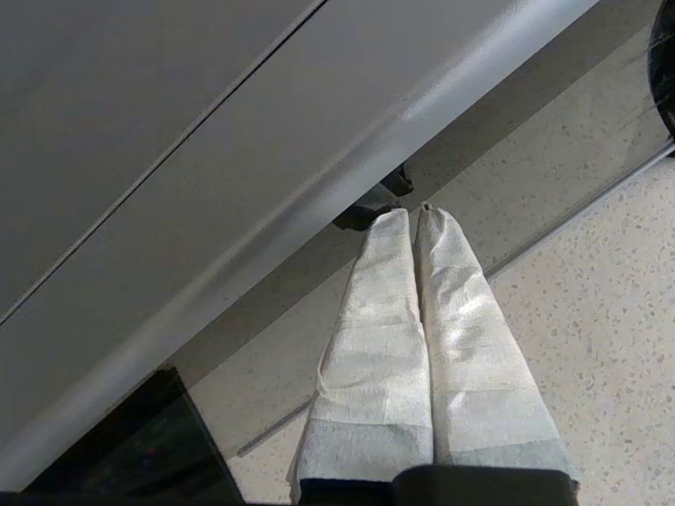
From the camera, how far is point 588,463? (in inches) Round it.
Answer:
12in
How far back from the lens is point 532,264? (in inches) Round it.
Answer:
13in
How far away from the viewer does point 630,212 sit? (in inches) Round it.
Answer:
13in
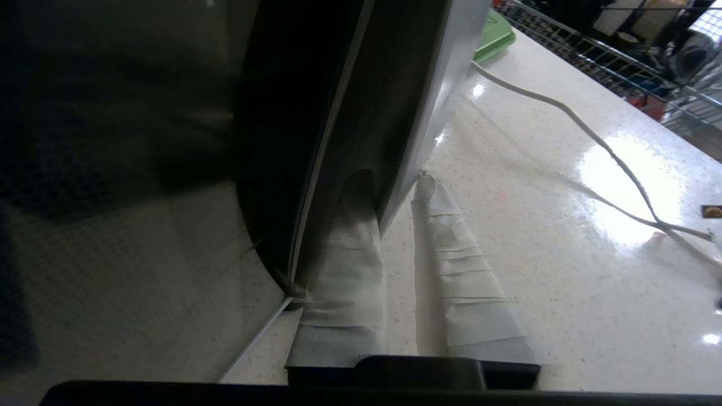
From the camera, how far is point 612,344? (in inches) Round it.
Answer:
13in
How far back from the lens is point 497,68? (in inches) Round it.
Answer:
19in
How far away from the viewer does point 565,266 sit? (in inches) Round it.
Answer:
14in
